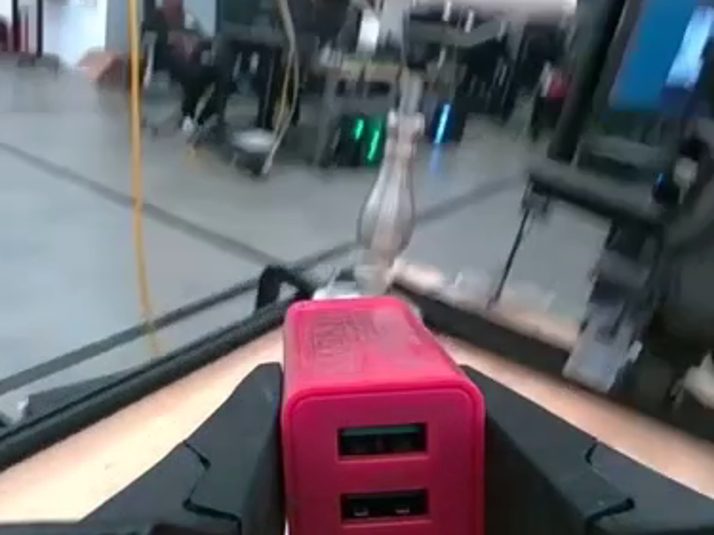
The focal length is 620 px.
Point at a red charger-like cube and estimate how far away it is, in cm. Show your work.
Position in the image: (379, 454)
Endpoints: (284, 455), (482, 455)
Apparent size = 482 - 284 = 198 px
Actual size ≈ 2.7 cm
Distance from the camera = focal length × actual size / apparent size = 620 × 2.7 / 198 = 8.5 cm
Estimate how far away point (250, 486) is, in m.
0.067
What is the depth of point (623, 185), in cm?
106.0
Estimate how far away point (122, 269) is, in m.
2.679
